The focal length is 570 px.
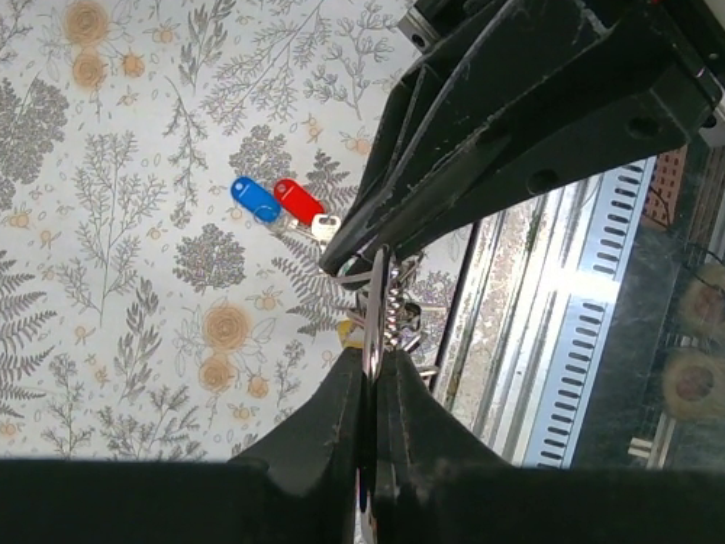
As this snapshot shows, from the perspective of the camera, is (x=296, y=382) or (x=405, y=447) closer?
(x=405, y=447)

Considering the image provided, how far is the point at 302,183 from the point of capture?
0.487 metres

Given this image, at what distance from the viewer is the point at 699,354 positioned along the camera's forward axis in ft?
1.542

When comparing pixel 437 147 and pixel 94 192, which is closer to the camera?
pixel 437 147

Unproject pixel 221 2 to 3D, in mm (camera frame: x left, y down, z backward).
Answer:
(121, -232, -492)

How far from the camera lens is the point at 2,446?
1.630 feet

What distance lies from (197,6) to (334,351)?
31.9cm

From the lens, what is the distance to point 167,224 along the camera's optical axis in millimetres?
492

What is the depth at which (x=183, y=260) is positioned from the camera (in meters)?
0.491

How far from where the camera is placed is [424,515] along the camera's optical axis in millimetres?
42

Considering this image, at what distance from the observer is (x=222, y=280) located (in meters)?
0.490

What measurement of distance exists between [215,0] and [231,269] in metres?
0.231

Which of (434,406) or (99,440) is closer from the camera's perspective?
(434,406)

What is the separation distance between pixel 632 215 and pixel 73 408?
0.513 m

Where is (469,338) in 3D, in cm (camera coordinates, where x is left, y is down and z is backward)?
(-9.1, 5.7, -48.0)

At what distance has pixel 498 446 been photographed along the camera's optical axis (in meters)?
0.477

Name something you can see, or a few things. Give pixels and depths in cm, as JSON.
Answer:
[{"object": "counter", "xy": [89, 237], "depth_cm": 49.5}, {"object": "blue key", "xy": [257, 198], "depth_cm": 47.9}, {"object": "red key", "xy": [297, 199], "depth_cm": 47.4}]

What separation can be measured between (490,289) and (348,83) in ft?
0.701
